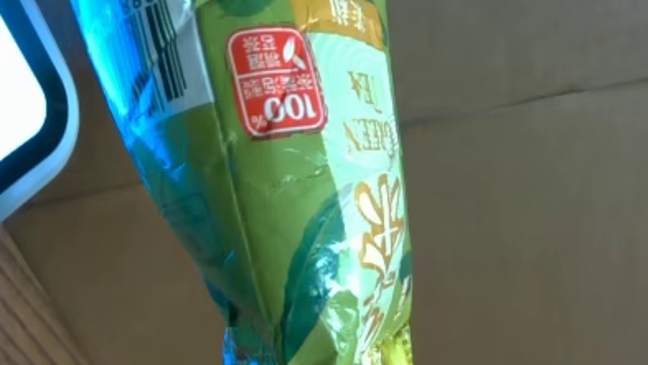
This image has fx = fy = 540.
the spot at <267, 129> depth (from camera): 8.4 centimetres
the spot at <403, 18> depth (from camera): 20.5 centimetres
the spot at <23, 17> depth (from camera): 13.5 centimetres
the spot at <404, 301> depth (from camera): 10.4 centimetres
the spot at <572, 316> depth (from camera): 27.2 centimetres
